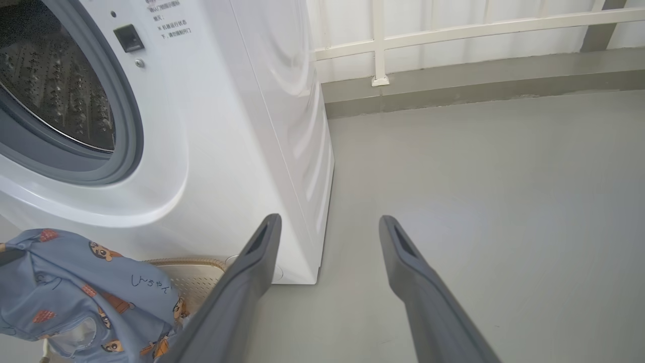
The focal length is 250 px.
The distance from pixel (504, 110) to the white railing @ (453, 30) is 33.9 cm.
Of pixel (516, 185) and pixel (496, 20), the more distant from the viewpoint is pixel (496, 20).
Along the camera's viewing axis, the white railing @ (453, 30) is 89.0 cm out.
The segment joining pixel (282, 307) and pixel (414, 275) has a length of 45.5 cm.
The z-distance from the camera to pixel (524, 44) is 98.0 cm.
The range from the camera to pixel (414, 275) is 8.1 cm.
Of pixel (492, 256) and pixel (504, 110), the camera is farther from pixel (504, 110).
